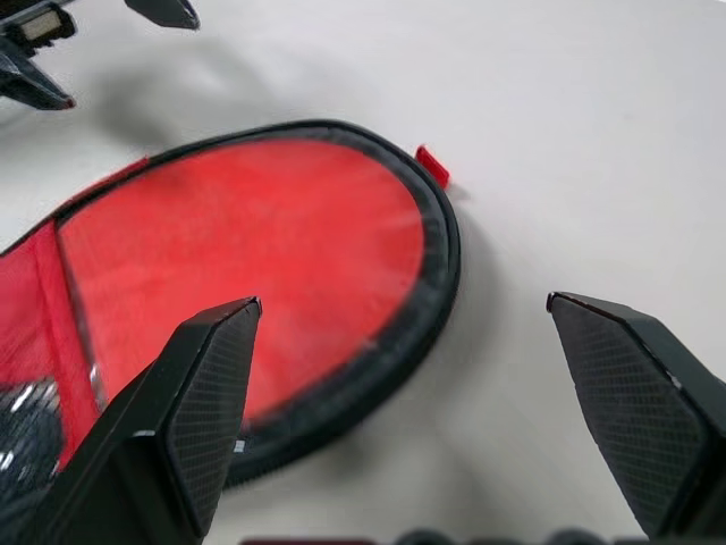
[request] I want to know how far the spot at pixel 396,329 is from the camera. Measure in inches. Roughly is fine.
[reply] 6 inches
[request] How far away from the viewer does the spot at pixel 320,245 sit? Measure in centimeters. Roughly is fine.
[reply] 18 centimeters
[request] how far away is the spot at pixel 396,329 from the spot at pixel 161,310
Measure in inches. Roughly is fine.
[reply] 4 inches
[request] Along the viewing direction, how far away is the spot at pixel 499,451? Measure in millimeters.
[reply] 136 millimeters
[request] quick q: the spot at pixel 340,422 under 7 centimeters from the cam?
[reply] nope
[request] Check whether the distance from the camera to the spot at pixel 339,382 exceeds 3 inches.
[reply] yep
